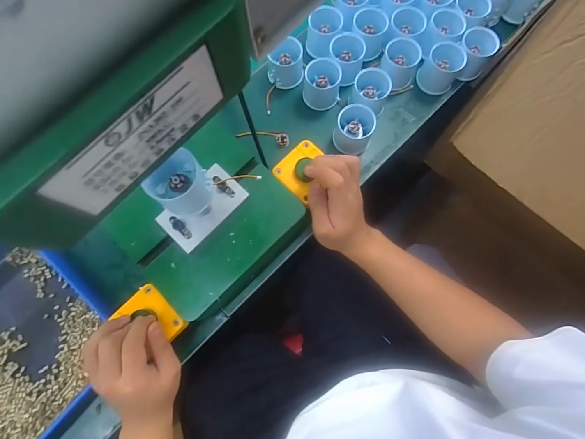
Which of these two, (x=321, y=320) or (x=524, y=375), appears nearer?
(x=524, y=375)

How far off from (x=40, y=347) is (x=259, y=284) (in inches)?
11.27

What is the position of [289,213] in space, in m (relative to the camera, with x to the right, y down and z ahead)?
(-0.003, -0.008, 0.394)

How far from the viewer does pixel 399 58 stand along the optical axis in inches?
19.14

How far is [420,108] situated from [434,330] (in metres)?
0.332

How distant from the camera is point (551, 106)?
42.0cm

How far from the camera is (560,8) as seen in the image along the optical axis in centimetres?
36.6

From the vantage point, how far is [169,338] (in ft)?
1.198

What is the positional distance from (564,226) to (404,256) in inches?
17.22

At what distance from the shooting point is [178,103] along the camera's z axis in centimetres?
13.0

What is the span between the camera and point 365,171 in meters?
0.477

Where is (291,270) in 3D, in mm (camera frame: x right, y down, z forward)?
(-3, 89, 568)

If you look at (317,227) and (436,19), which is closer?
(317,227)

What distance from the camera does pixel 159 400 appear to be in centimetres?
35.6

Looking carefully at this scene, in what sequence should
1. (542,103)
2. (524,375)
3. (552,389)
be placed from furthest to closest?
(542,103) > (524,375) > (552,389)

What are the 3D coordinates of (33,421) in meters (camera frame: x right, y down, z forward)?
(-0.306, 0.239, 0.384)

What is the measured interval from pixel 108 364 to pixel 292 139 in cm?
36.2

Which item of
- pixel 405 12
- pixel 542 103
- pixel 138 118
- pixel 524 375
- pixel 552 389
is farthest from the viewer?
pixel 405 12

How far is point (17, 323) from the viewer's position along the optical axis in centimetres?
42.2

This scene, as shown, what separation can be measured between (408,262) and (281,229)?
0.606ft

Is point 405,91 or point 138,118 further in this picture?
point 405,91

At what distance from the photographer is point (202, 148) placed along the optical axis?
409 mm

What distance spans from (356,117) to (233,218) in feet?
0.776
